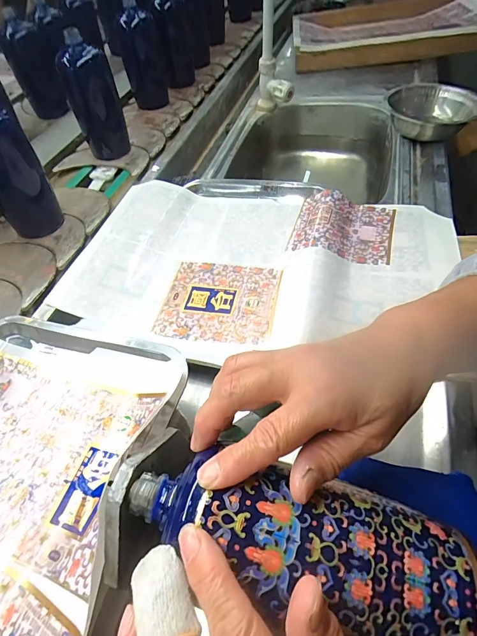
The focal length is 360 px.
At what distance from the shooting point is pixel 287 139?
0.916 m

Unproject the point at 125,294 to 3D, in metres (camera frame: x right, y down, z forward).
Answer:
(-0.148, -0.031, 0.470)

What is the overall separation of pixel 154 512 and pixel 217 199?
1.625 ft

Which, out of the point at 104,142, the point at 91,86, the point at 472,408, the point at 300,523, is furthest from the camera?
the point at 104,142

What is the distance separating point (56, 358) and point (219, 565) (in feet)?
0.973

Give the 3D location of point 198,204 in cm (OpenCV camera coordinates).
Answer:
(-6.5, -18.6, 58.6)

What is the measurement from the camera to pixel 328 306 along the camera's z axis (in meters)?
0.416

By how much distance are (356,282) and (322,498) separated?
1.017 feet

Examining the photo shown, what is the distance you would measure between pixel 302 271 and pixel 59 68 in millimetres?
539

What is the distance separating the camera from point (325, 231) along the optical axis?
18.99 inches

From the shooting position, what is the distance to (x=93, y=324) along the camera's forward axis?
0.436 meters

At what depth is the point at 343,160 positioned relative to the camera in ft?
2.728

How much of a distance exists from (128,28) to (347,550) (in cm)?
94.8

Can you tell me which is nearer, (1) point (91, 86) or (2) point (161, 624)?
(2) point (161, 624)

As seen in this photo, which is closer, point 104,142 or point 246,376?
point 246,376

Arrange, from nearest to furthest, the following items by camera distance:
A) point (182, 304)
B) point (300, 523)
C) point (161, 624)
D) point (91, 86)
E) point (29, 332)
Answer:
point (161, 624) < point (300, 523) < point (29, 332) < point (182, 304) < point (91, 86)

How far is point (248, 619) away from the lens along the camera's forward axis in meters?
0.144

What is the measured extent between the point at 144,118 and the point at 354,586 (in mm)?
924

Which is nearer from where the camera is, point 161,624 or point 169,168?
point 161,624

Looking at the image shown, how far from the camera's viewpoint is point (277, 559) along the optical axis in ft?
0.562

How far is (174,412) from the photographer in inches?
12.62

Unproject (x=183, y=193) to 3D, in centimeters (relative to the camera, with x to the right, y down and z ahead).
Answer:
(-9.2, -20.8, 59.5)

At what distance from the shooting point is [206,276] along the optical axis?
48.6 cm
